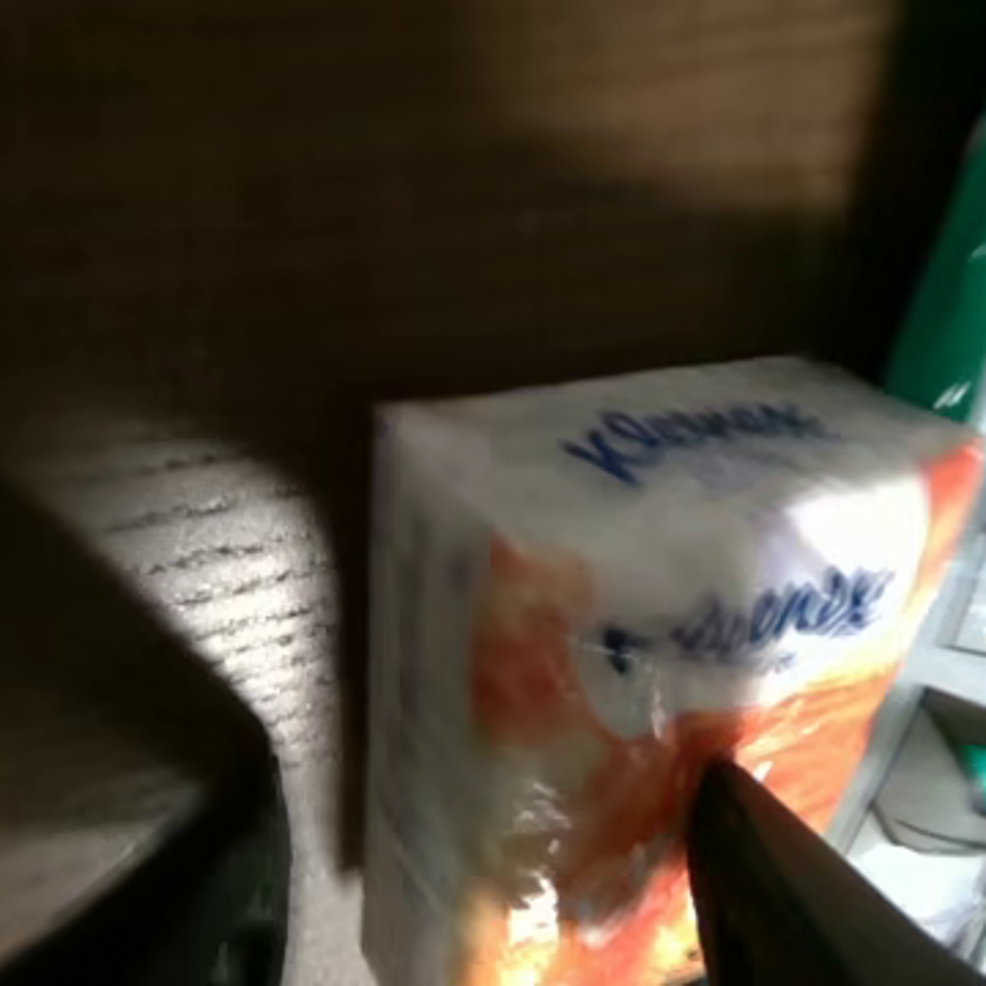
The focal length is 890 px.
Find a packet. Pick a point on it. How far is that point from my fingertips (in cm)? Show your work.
Where the fingertips would meet: at (489, 809), depth ≈ 9.5 cm
Packet: at (669, 532), depth ≈ 6.6 cm
Ahead = object depth - fingertip depth = 6.6 - 9.5 = -2.9 cm
Right of the fingertips ≈ 1.4 cm
Down from the fingertips ≈ -3.1 cm
Distance = √(ahead² + right² + down²) = √((-2.9)² + 1.4² + (-3.1)²) = 4.5 cm
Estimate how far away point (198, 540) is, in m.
0.08
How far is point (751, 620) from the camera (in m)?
0.07
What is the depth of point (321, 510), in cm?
8.3
